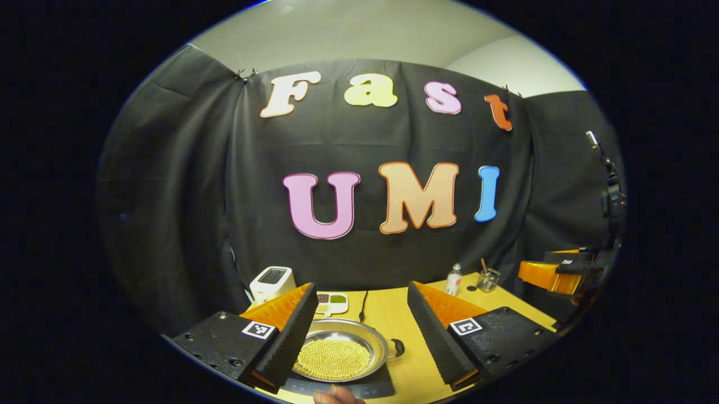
Report the depth value at the white toaster at x=271, y=282. Answer in mm. Answer: 550
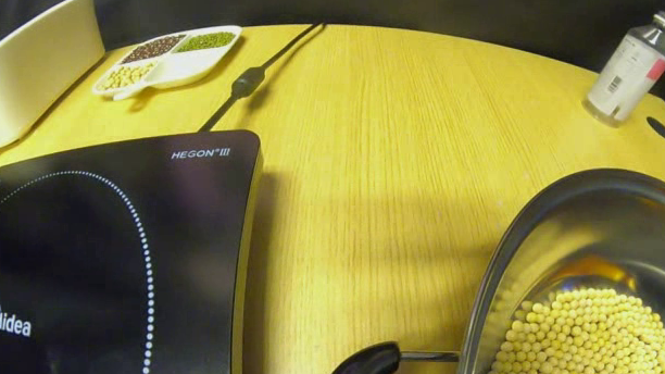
Report the depth value at the table at x=379, y=162. Answer in mm. Answer: 239
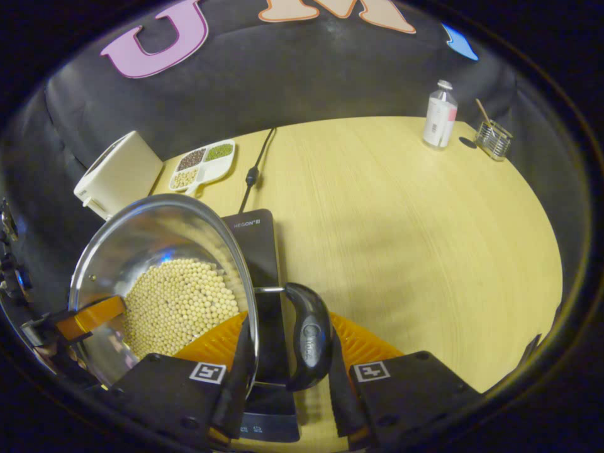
Report the depth value at the induction cooktop at x=260, y=251. Answer in mm. Answer: 211
